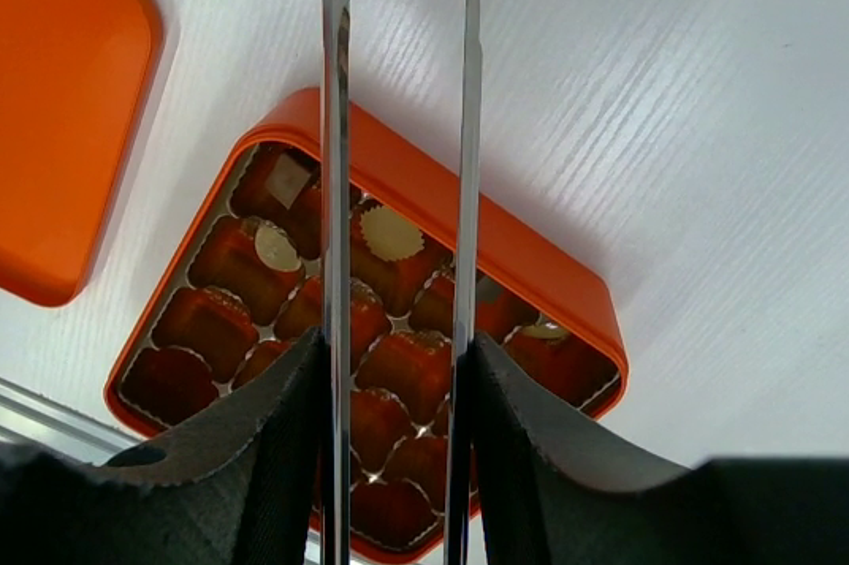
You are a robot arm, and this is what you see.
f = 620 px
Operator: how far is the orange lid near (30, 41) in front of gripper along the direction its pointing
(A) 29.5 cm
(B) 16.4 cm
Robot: B
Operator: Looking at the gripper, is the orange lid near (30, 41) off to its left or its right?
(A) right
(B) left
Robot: B
